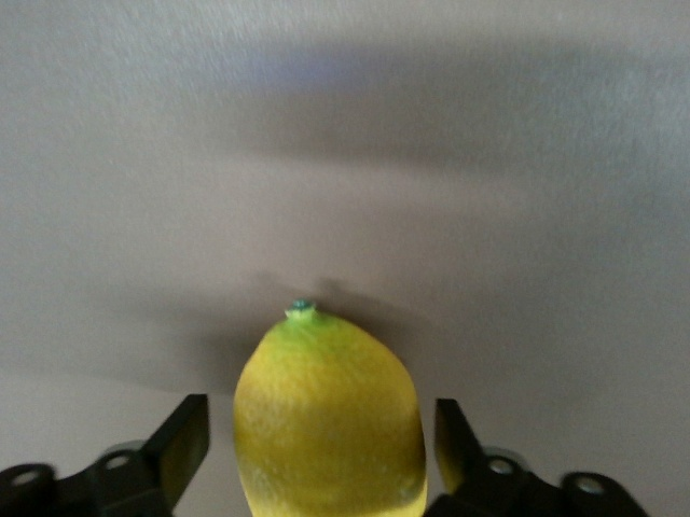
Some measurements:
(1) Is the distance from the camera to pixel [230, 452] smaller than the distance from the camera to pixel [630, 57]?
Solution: no
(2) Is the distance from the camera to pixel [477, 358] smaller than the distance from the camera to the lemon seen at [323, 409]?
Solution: no
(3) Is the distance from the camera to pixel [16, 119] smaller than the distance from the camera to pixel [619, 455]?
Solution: yes
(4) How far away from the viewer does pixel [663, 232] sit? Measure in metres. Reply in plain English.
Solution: 0.141 m or so.
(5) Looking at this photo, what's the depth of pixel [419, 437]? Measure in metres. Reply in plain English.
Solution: About 0.130 m.
